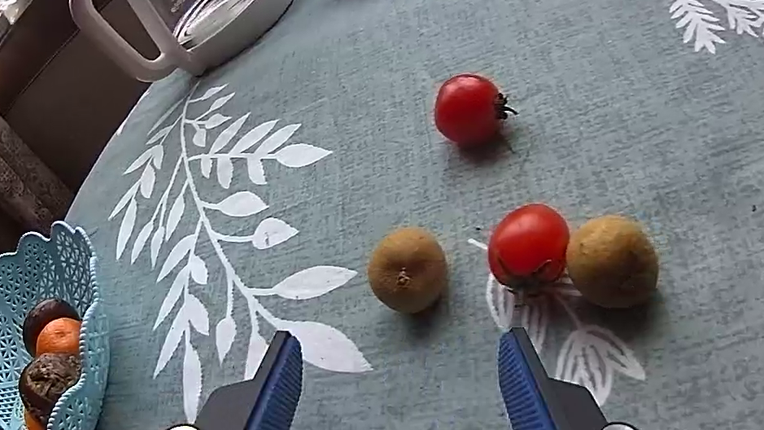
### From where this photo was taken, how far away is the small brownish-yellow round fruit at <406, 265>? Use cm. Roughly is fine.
16 centimetres.

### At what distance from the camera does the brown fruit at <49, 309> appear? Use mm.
245 millimetres.

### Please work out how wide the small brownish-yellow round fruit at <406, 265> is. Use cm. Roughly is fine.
3 centimetres.

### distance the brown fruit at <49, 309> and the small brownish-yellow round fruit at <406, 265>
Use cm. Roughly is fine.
23 centimetres.

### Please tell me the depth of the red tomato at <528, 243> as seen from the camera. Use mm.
143 millimetres.

